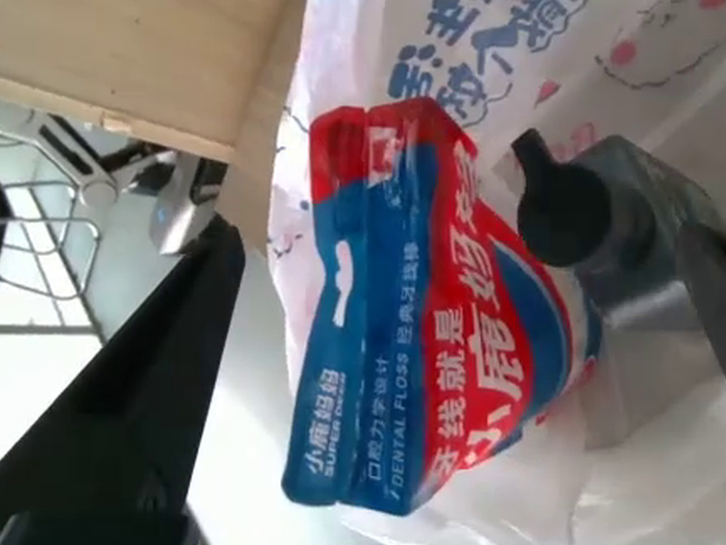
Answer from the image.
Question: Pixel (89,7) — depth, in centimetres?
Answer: 46.9 centimetres

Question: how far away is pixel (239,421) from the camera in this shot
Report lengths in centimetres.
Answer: 184.8 centimetres

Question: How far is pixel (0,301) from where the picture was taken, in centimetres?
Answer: 282.0 centimetres

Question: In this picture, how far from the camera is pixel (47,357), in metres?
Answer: 2.679 metres

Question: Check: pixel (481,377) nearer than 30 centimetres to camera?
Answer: yes

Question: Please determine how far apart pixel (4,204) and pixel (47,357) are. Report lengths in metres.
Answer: 0.731 metres

